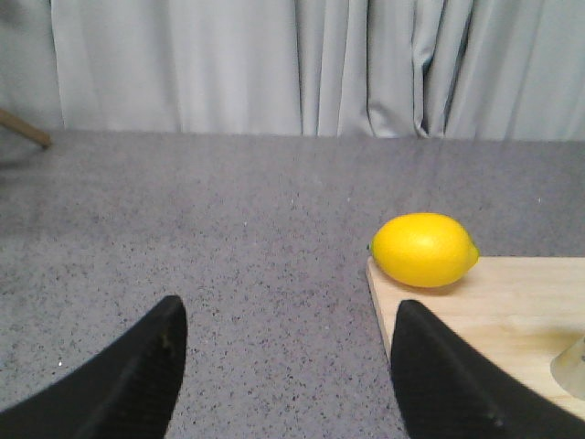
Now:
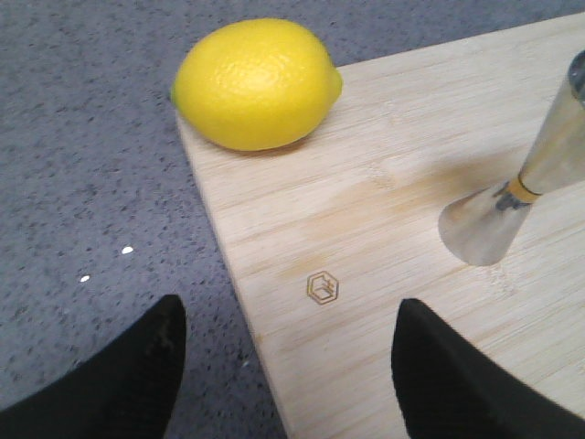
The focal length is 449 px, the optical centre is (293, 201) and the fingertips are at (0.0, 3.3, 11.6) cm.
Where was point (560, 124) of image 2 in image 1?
out of view
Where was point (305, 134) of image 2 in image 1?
[450, 282]
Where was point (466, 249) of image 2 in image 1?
[570, 385]
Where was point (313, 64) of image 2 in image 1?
[458, 236]
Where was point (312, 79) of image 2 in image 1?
[457, 244]
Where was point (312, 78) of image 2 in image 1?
[457, 244]
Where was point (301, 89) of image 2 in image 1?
[449, 248]
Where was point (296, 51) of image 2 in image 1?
[448, 228]
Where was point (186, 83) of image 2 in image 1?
[381, 236]
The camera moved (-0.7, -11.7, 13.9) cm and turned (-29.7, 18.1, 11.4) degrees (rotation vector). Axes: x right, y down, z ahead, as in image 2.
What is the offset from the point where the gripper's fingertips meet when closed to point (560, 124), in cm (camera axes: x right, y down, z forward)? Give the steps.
Same point in image 1: out of view, so can't triangulate
Depth ≈ 17.0 cm
Right of the camera ≈ 10.0 cm
Down from the camera ≈ -2.8 cm
From the fingertips = (right, down, depth) - fingertips = (10.0, -2.8, 17.0) - (0.0, 3.3, 11.6) = (10.0, -6.1, 5.4) cm
Would closing now pinch that exact spot? no
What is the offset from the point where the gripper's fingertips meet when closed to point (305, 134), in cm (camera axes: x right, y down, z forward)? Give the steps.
Same point in image 1: (450, 282)
Lens distortion: small
With the camera's turn undone = (450, 282) rotated by (29.7, -18.1, -11.4) degrees = (293, 25)
Shift in y = 25 - 134 = -109 px
Pixels from centre = 25 - 201 = -176 px
Depth = (focal length · move down - pixels from centre · move ahead) / shift = (449 · (-11.7) - (-176) · 13.9) / (-109) = (-5253.3 - (-2446.4)) / (-109) = -2806.9 / (-109) = 25.8 cm
Right of the camera = (x - centre x) · depth / focal length = (305 - 293) · 25.8 / 449 = 0.7 cm
Down from the camera = (y - centre y) · depth / focal length = (134 - 201) · 25.8 / 449 = -3.8 cm
From the fingertips = (right, down, depth) - fingertips = (0.7, -3.8, 25.8) - (0.0, 3.3, 11.6) = (0.7, -7.1, 14.2) cm
Would closing now pinch that exact spot? no
